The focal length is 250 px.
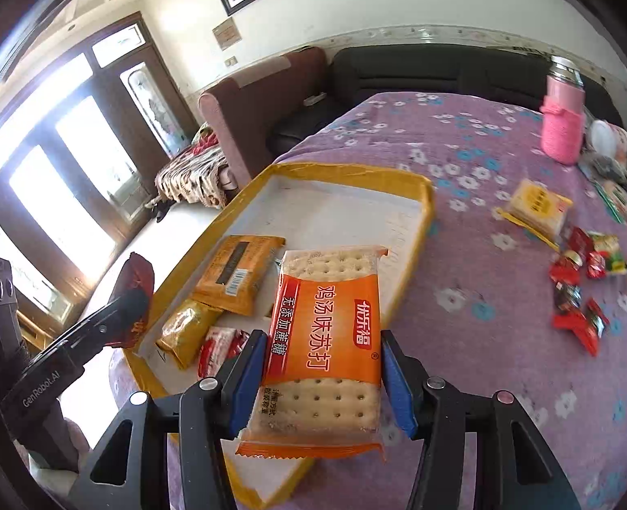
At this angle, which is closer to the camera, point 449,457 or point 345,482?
point 449,457

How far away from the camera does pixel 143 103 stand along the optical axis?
6.689ft

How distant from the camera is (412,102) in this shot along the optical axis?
492 mm

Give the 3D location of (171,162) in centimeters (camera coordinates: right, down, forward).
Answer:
(-153.2, -102.3, 226.8)

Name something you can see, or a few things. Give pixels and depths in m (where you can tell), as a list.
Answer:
- orange cracker packet (325, 328): 0.112 m
- pink-sleeved bottle (563, 113)
- yellow cracker packet (536, 206)
- purple flowered tablecloth (475, 154): 0.273 m
- yellow-orange packet (235, 270): 0.249 m
- gold packet (187, 328): 0.211 m

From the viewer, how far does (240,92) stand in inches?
42.28

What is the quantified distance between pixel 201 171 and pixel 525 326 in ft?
6.358

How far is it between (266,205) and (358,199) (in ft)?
0.415

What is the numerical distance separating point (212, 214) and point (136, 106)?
1.875m

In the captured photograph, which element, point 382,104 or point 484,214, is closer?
point 484,214

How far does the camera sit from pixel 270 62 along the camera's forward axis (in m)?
1.148

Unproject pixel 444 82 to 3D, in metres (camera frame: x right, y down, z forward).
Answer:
(0.691, -0.946, 0.974)

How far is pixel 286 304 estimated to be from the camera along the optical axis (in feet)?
0.411

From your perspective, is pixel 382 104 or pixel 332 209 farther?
pixel 382 104

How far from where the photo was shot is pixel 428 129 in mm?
385

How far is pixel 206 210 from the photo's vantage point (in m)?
2.049

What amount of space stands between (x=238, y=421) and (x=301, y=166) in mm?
308

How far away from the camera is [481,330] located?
0.160 m
